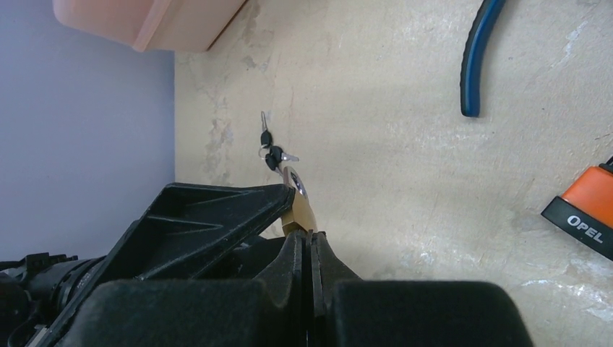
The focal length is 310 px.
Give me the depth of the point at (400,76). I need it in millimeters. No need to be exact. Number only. 296
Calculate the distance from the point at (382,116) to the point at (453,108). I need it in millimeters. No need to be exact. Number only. 69
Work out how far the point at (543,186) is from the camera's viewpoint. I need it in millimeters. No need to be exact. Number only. 222
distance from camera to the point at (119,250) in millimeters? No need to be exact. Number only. 154
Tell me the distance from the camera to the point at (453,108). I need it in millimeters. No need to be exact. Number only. 264
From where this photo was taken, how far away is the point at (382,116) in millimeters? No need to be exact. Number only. 313
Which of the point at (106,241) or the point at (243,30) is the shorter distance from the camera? point at (243,30)
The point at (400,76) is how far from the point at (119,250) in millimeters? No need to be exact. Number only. 263
